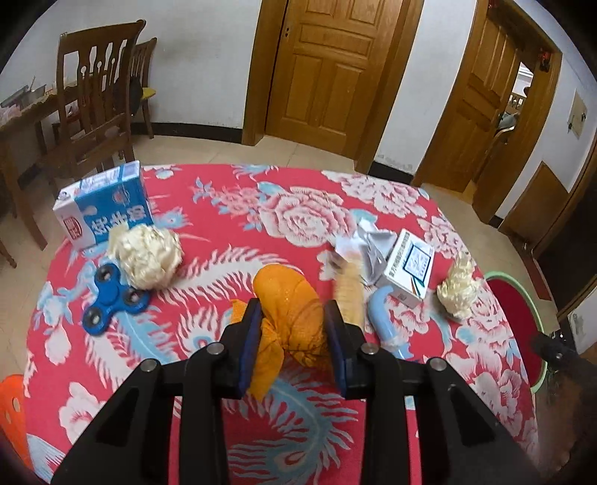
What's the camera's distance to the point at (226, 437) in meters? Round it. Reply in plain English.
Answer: Somewhere near 0.11 m.
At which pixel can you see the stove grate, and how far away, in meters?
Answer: I don't see a stove grate.
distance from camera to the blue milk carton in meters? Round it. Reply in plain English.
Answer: The depth is 0.17 m.
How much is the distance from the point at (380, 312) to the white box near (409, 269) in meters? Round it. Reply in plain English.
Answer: Best guess: 0.07 m.
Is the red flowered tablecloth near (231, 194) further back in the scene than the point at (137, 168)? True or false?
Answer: true
